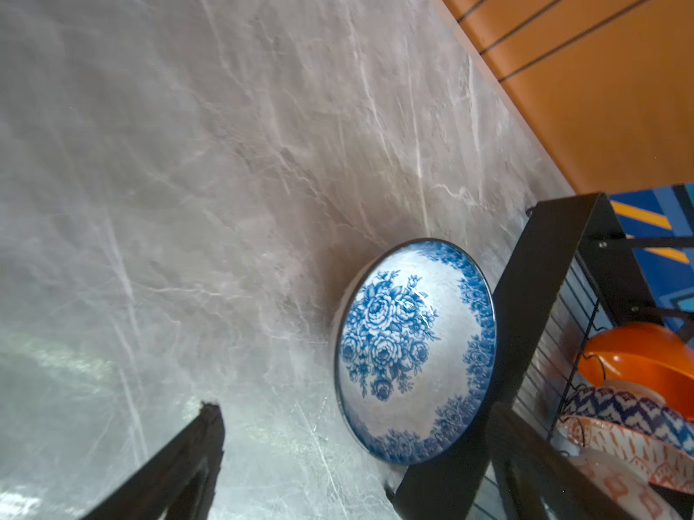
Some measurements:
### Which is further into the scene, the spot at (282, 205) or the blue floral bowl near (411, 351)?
The blue floral bowl near (411, 351)

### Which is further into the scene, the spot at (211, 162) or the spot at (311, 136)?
The spot at (311, 136)

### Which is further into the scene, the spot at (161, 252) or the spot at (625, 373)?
The spot at (625, 373)

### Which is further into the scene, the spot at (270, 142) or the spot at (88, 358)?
The spot at (270, 142)

